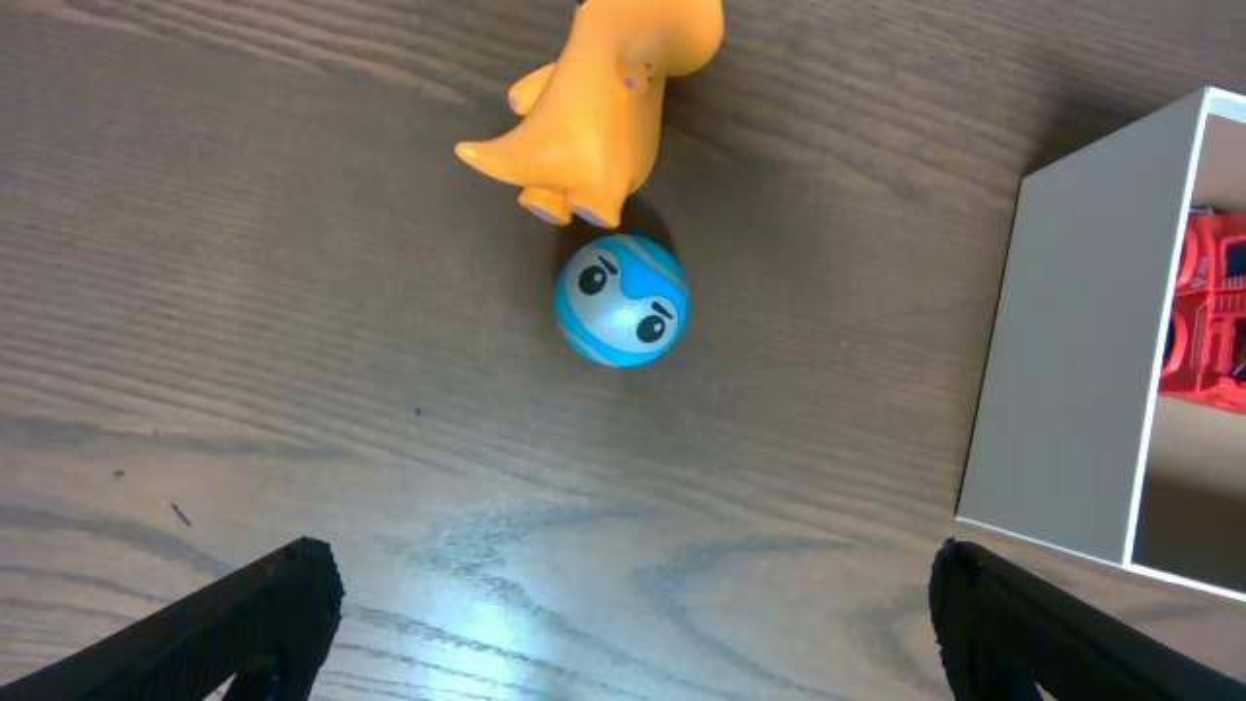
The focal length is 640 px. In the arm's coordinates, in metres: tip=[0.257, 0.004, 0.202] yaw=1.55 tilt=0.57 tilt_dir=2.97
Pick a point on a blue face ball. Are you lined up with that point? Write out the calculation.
Blue face ball: pixel (620, 295)
Where the gripper would land: (581, 469)
Offset right in the picture ≈ 0.012 m
Offset up in the picture ≈ 0.073 m
Picture right, in the arm's axes = (cos(yaw), sin(yaw)) = (cos(1.55), sin(1.55)) = (0.021, 1.000)
Picture up, in the arm's axes = (-sin(yaw), cos(yaw)) = (-1.000, 0.021)
Move = offset right × picture right + offset up × picture up = 0.012 × (0.021, 1.000) + 0.073 × (-1.000, 0.021) = (-0.073, 0.014) m
Goal = tip + move = (0.257, 0.004) + (-0.073, 0.014) = (0.184, 0.018) m
Length of the move = √((-0.073)² + 0.014²) = 0.074 m
Lined up (within 0.02 m)? 0.074 ≥ 0.02, so no
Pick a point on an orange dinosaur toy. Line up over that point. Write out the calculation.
Orange dinosaur toy: pixel (577, 154)
Where the gripper would land: (581, 469)
Offset right in the picture ≈ -0.006 m
Offset up in the picture ≈ 0.132 m
Picture right, in the arm's axes = (cos(yaw), sin(yaw)) = (cos(1.55), sin(1.55)) = (0.021, 1.000)
Picture up, in the arm's axes = (-sin(yaw), cos(yaw)) = (-1.000, 0.021)
Move = offset right × picture right + offset up × picture up = -0.006 × (0.021, 1.000) + 0.132 × (-1.000, 0.021) = (-0.132, -0.003) m
Goal = tip + move = (0.257, 0.004) + (-0.132, -0.003) = (0.125, 0.001) m
Length of the move = √((-0.132)² + (-0.003)²) = 0.132 m
Lined up already (within 0.02 m)? 0.132 ≥ 0.02, so no
